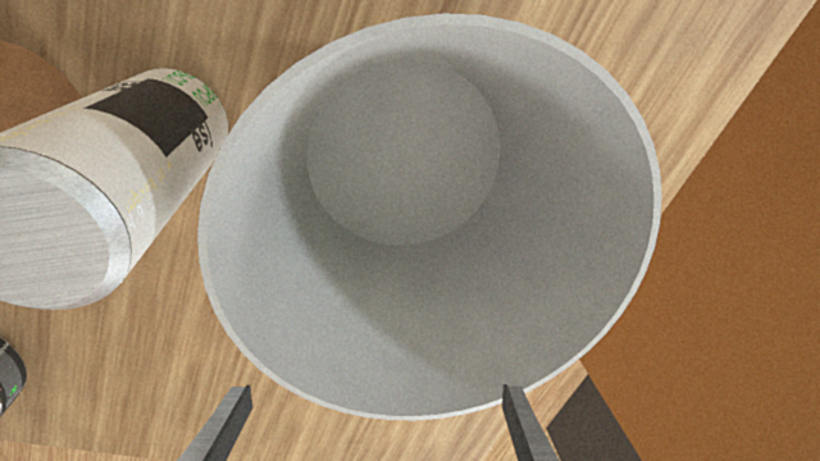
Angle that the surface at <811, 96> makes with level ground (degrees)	90 degrees
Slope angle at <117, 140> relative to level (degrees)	90 degrees
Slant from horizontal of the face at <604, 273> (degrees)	82 degrees
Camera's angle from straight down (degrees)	30 degrees
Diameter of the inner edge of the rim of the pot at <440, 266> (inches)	6 inches
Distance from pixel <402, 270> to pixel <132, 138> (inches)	7 inches
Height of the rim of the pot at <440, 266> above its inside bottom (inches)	4 inches
